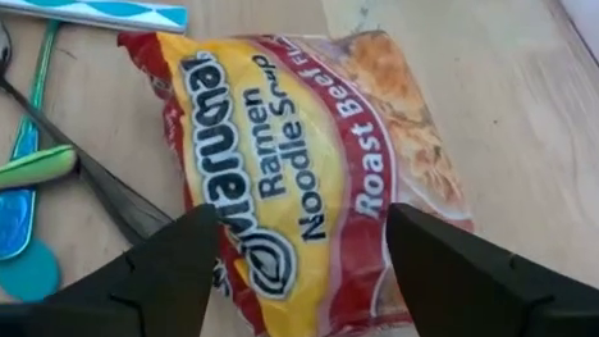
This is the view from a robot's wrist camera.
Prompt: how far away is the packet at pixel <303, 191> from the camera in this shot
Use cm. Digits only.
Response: 12.4

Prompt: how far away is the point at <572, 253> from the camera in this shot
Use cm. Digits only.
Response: 18.3

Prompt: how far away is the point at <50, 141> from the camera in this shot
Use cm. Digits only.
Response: 16.0

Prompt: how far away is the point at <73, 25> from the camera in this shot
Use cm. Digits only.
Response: 19.4

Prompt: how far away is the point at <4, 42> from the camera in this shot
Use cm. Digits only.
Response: 17.5

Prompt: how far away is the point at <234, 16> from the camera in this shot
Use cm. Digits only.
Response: 21.6

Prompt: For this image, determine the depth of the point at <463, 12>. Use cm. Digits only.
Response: 24.8

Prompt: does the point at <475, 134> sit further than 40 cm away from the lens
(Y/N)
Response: N.

